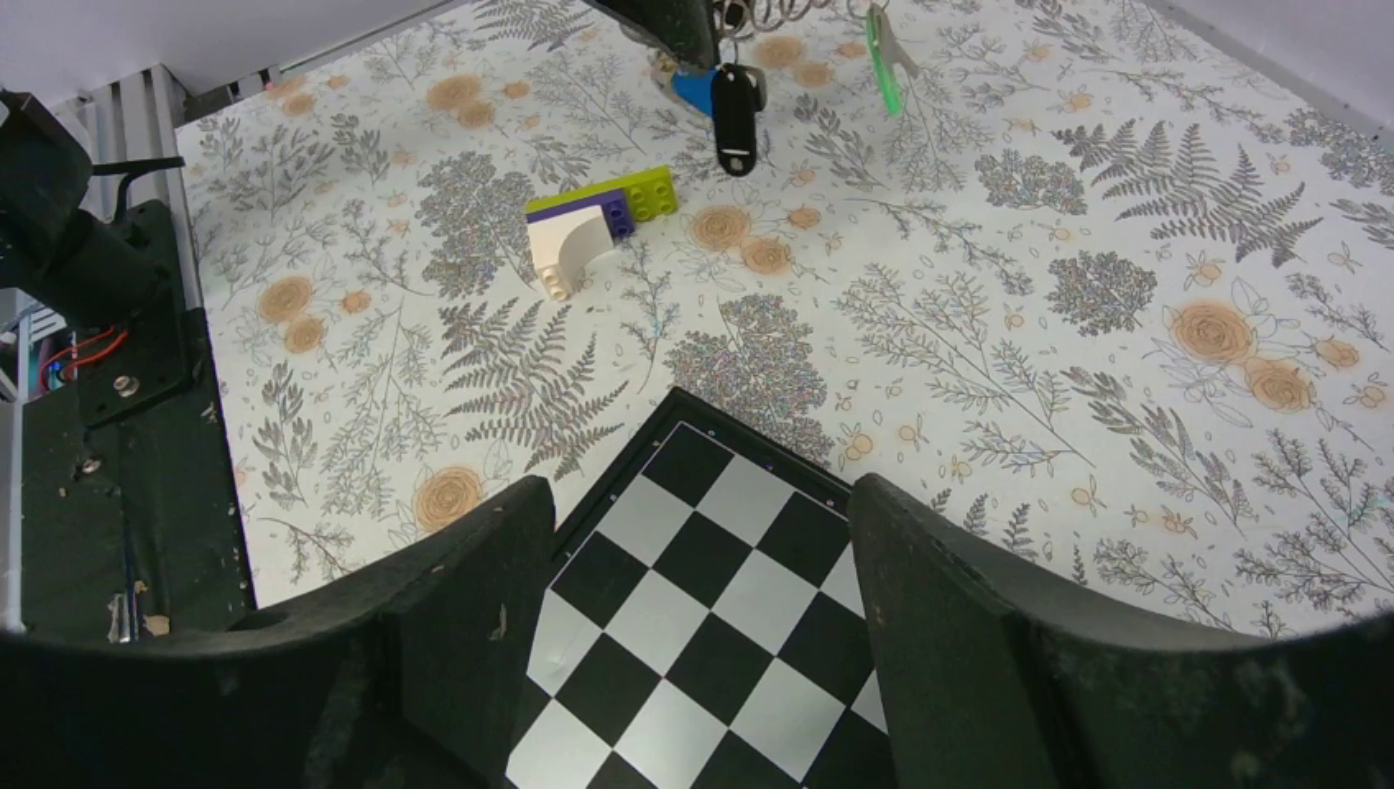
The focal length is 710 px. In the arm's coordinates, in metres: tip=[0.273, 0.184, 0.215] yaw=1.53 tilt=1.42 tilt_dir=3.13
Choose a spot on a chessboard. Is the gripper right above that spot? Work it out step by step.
Chessboard: pixel (699, 682)
Spot straight below the gripper: (761, 666)
Offset right in the image ≈ -0.028 m
Offset up in the image ≈ -0.006 m
Image right, in the arm's axes = (cos(yaw), sin(yaw)) = (cos(1.53), sin(1.53)) = (0.041, 0.999)
Image up, in the arm's axes = (-sin(yaw), cos(yaw)) = (-0.999, 0.041)
Move = offset right × image right + offset up × image up = -0.028 × (0.041, 0.999) + (-0.006) × (-0.999, 0.041) = (0.005, -0.028) m
New position = tip + move = (0.273, 0.184) + (0.005, -0.028) = (0.278, 0.156) m
Length of the move = √(0.005² + (-0.028)²) = 0.028 m
Lined up (within 0.02 m)? 0.028 ≥ 0.02, so no
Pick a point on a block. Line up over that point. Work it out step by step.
Block: pixel (567, 237)
Spot straight below the gripper: (761, 666)
Offset right in the image ≈ -0.109 m
Offset up in the image ≈ 0.251 m
Image right, in the arm's axes = (cos(yaw), sin(yaw)) = (cos(1.53), sin(1.53)) = (0.041, 0.999)
Image up, in the arm's axes = (-sin(yaw), cos(yaw)) = (-0.999, 0.041)
Move = offset right × image right + offset up × image up = -0.109 × (0.041, 0.999) + 0.251 × (-0.999, 0.041) = (-0.255, -0.099) m
New position = tip + move = (0.273, 0.184) + (-0.255, -0.099) = (0.018, 0.085) m
Length of the move = √((-0.255)² + (-0.099)²) = 0.274 m
Already lined up (within 0.02 m)? 0.274 ≥ 0.02, so no
